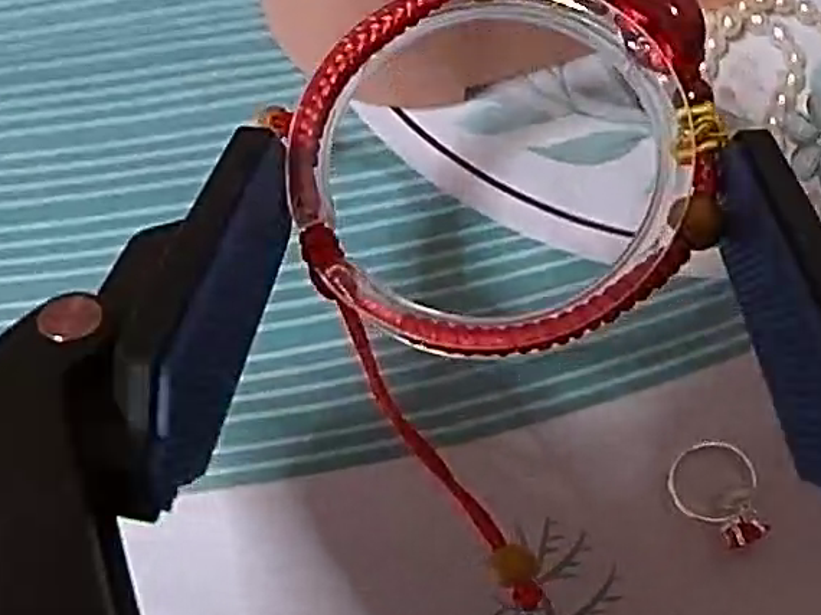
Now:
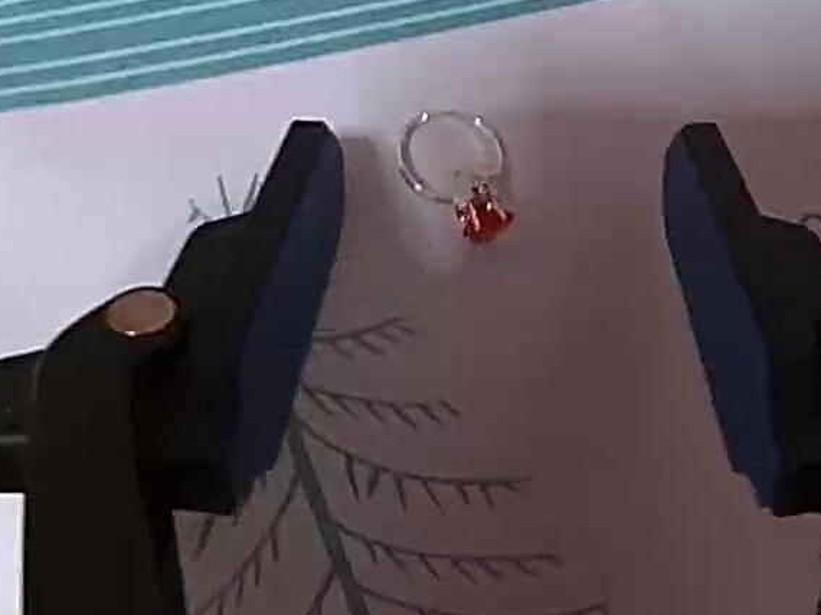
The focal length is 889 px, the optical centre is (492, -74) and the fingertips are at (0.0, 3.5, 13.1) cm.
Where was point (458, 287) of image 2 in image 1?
[724, 589]
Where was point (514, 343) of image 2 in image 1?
out of view
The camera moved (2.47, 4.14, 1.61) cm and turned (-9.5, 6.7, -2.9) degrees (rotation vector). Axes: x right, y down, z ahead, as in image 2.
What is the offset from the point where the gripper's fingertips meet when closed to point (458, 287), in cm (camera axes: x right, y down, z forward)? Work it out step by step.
In image 1: (724, 589)
Lens distortion: too large to triangulate
Depth by eye ≈ 12.4 cm
Right of the camera ≈ -0.5 cm
Down from the camera ≈ 5.4 cm
Offset = (right, down, depth) − fingertips = (-0.5, 5.4, 12.4) − (0.0, 3.5, 13.1) = (-0.5, 1.9, -0.7) cm
Is that point where the fingertips would close? maybe
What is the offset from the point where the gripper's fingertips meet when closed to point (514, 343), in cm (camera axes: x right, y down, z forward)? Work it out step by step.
In image 1: out of view, so can't triangulate
Depth by eye ≈ 12.0 cm
Right of the camera ≈ 0.3 cm
Down from the camera ≈ 6.1 cm
Offset = (right, down, depth) − fingertips = (0.3, 6.1, 12.0) − (0.0, 3.5, 13.1) = (0.3, 2.6, -1.1) cm
Is that point where the fingertips would close? no
